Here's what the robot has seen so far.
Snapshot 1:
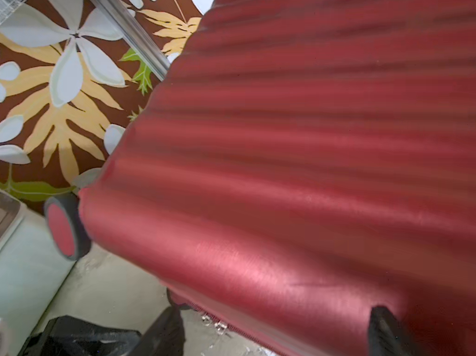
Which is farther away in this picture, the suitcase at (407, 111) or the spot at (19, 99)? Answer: the spot at (19, 99)
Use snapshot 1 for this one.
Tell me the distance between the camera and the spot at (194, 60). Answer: 244 mm
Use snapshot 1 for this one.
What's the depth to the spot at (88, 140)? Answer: 766 mm
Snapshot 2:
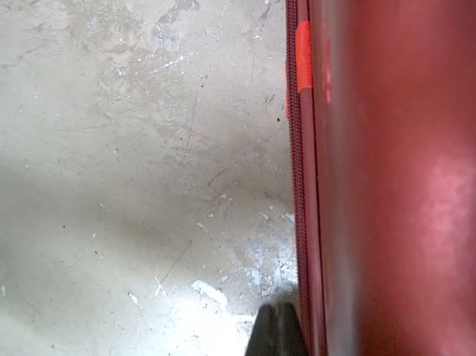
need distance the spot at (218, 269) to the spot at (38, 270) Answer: 179 mm
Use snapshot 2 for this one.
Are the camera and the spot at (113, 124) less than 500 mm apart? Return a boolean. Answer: true
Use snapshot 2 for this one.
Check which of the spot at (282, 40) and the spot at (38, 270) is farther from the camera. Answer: the spot at (38, 270)
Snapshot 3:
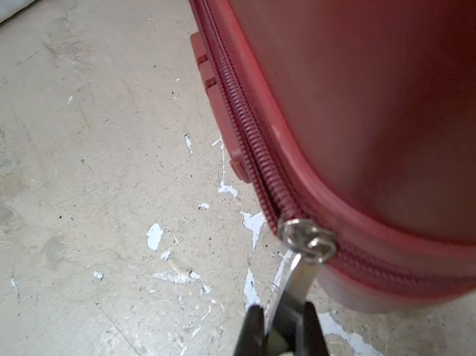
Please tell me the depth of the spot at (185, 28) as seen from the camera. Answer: 323 mm
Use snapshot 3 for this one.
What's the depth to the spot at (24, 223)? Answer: 264 mm
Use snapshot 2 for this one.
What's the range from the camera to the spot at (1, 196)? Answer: 343 mm
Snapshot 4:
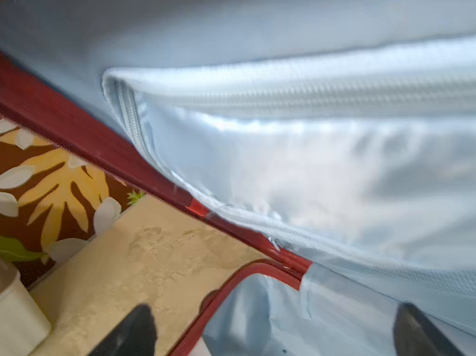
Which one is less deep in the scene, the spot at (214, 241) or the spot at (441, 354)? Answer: the spot at (441, 354)
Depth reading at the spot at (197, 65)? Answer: 102 mm
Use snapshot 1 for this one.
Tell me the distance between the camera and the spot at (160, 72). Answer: 847 mm
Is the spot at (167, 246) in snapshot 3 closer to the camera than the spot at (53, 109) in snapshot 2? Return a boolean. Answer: true
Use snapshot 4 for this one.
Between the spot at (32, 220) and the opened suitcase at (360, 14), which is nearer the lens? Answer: the opened suitcase at (360, 14)
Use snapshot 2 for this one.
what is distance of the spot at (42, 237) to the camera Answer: 334 mm
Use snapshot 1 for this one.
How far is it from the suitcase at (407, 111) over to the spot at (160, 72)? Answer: 809 mm
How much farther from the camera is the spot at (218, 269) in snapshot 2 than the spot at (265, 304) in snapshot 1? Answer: 161 mm
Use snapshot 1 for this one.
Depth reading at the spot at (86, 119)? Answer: 753 mm
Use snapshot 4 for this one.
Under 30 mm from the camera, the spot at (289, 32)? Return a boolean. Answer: false
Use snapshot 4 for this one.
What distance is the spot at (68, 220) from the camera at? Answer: 723 mm
